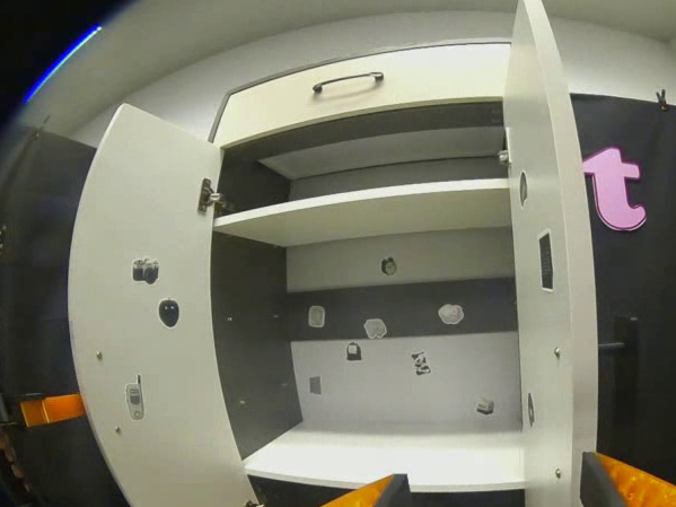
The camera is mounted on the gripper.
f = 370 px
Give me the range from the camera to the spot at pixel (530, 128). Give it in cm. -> 24.0 centimetres
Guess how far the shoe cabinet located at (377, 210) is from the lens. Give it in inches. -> 21.2 inches
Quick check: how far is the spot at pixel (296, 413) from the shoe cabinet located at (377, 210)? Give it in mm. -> 520 millimetres
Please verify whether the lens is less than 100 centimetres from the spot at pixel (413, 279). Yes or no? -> Yes
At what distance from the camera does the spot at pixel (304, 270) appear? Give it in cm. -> 80.4 centimetres
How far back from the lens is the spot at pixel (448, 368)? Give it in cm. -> 66.2 centimetres
